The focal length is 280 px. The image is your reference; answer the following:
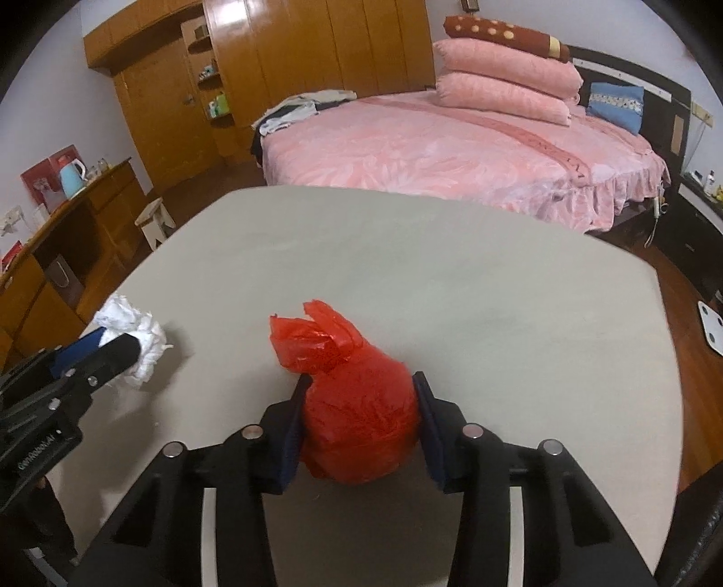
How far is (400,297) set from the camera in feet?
0.59

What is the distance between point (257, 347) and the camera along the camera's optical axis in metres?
0.17

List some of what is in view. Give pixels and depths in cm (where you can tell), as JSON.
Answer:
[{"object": "white wad", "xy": [136, 334], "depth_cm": 12.1}, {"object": "wooden desk", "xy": [68, 235]}, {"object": "white scale", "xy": [712, 328]}, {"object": "knotted red plastic bag", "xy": [357, 416], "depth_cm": 8.8}]

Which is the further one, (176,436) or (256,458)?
(176,436)

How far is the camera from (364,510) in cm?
9.9

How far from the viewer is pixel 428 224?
0.23 m

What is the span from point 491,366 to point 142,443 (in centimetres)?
22.6

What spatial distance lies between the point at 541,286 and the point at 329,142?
0.65 m

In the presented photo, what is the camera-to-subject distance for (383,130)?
653 millimetres

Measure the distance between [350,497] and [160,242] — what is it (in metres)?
2.10

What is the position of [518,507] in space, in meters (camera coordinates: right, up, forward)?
(0.070, -0.089, 0.085)

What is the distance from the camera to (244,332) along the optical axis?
179 mm

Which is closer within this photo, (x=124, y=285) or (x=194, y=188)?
(x=124, y=285)

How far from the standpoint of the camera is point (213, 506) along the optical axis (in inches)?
3.97

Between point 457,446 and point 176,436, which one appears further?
point 176,436

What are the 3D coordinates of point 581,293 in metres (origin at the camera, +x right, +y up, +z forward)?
(0.161, 0.011, 0.157)

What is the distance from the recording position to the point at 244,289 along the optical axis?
8.26 inches

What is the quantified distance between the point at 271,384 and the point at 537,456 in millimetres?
136
